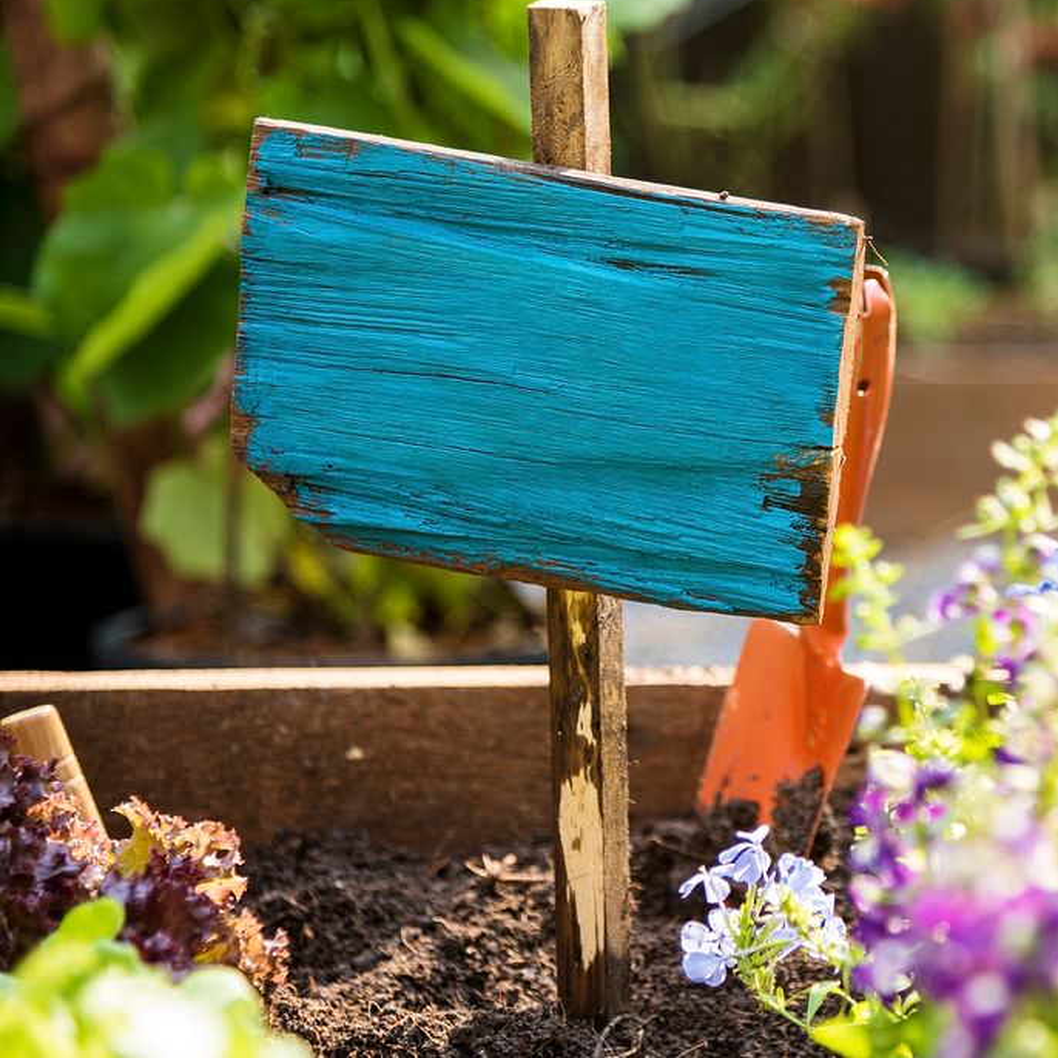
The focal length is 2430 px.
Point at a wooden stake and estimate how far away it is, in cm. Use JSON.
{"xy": [582, 616], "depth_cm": 104.2}
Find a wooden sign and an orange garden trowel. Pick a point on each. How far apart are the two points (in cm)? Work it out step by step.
Wooden sign: at (543, 370), depth: about 97.5 cm
Orange garden trowel: at (804, 665), depth: about 119.5 cm
Offset across the image: about 17.1 cm
Depth offset = 119.5 - 97.5 = 22.0 cm
Straight-line distance = sqrt(offset across the image^2 + depth offset^2) = sqrt(17.1^2 + 22.0^2) = 27.9 cm
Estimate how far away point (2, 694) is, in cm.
120.6
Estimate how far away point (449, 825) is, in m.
1.246
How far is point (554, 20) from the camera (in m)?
0.996
